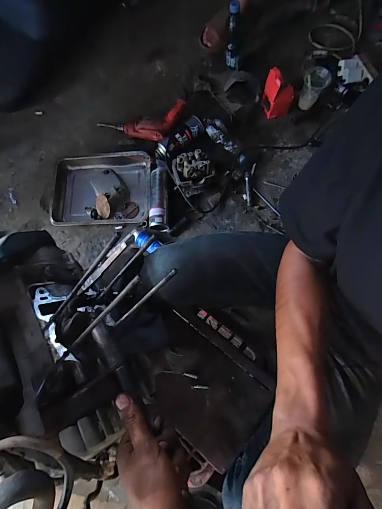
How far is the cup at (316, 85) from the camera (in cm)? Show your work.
Edges: (327, 69), (298, 107)
True size: about 16.6 cm
Apparent size = sqrt((327 - 298)^2 + (107 - 69)^2) = 48 px
Focal length: about 270 px
Distance from the camera = focal length * true size / apparent size = 270 * 16.6 / 48 = 93.4 cm
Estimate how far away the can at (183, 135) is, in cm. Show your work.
Edges: (156, 157), (202, 121)
True size: about 19.9 cm
Apparent size = sqrt((202 - 156)^2 + (157 - 121)^2) = 58 px
Distance from the camera = focal length * true size / apparent size = 270 * 19.9 / 58 = 92.6 cm
